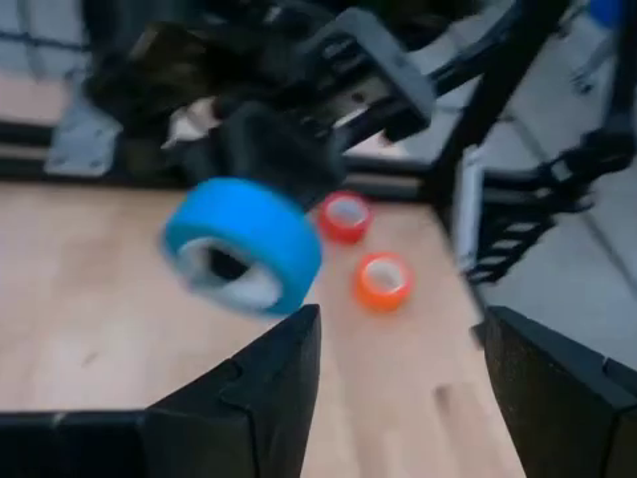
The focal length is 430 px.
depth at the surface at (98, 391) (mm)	340
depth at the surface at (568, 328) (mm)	1673
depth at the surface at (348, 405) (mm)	377
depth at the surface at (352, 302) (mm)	452
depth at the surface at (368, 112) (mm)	194
